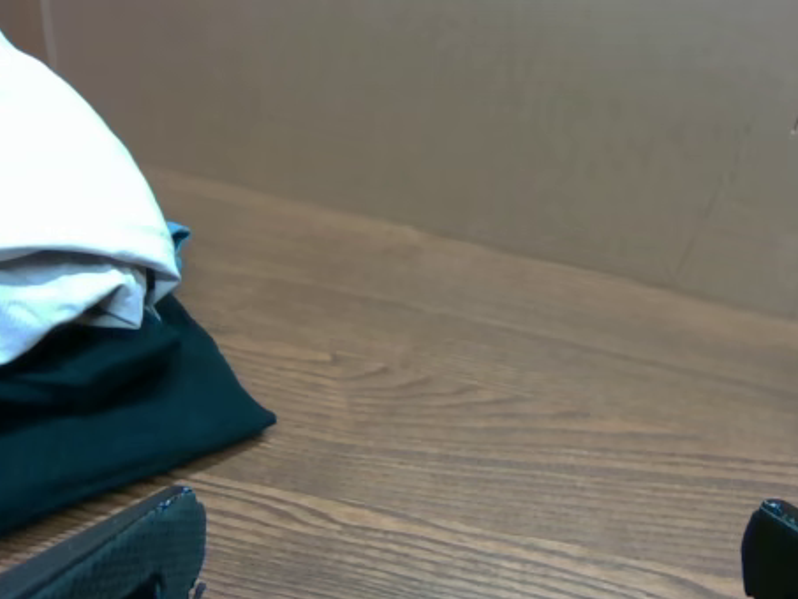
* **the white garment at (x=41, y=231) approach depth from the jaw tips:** 0.150m
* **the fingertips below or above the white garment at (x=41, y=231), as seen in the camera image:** below
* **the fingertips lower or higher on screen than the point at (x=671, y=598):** higher
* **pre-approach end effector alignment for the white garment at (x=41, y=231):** 0.177m to the left / 0.003m up
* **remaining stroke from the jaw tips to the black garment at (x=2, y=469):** 0.104m
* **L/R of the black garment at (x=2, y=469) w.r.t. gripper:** left
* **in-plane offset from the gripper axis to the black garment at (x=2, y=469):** 0.189m to the left / 0.081m down
